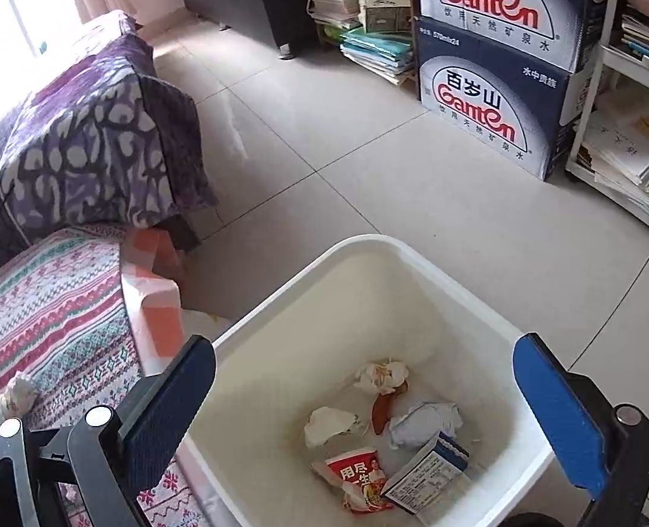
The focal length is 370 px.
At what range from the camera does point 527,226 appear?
56.2 cm

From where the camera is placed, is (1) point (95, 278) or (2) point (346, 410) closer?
(1) point (95, 278)

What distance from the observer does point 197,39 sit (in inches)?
59.13

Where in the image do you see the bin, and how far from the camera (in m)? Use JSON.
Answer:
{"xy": [367, 254], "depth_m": 0.292}

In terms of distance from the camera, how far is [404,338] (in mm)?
387

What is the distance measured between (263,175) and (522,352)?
0.728m

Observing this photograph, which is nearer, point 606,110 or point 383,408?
point 383,408

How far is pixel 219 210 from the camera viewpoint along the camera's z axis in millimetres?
735

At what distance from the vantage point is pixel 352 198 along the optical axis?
67.8 centimetres

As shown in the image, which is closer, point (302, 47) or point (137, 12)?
point (302, 47)

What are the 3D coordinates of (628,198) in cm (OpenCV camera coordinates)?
(52.8, -10.5, 47.5)

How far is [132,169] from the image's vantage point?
1.461 ft

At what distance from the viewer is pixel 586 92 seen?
460 mm

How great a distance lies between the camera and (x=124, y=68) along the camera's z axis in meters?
0.475

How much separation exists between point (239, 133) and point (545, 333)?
81.4cm

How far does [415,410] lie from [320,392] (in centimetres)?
11.5

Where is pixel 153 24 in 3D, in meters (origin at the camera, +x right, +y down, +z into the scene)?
(-1.130, -1.455, 1.781)

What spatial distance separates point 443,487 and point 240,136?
85.0cm
